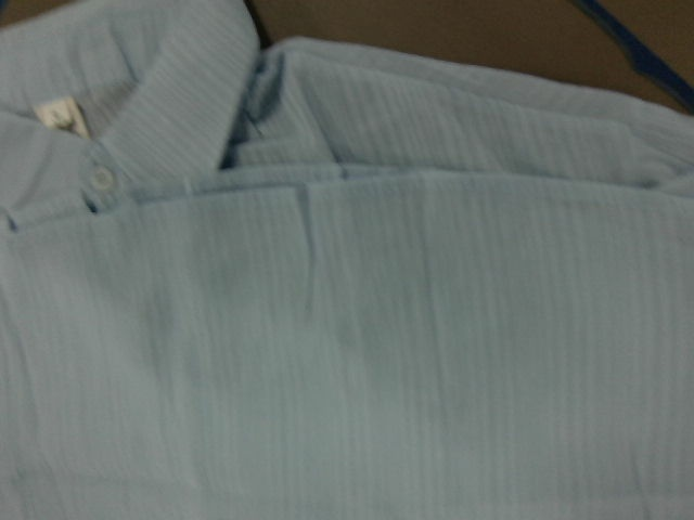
[request] Say whether the surface at (679, 137) is located less than 0.3 metres from the camera that shot this.
a) Yes
b) No
[reply] a) Yes
[request] Now find how far the surface at (487, 361) is from the surface at (164, 96).
a) 0.200 metres
b) 0.725 metres
c) 0.381 metres
d) 0.105 metres
[reply] a) 0.200 metres
[request] How far apart, point to point, are the surface at (223, 407) and the surface at (679, 137)?
a) 0.246 metres
b) 0.125 metres
c) 0.063 metres
d) 0.484 metres
[reply] a) 0.246 metres
[request] From this vantage point, how far off is the surface at (41, 197)?
a) 0.272 metres
b) 0.143 metres
[reply] a) 0.272 metres
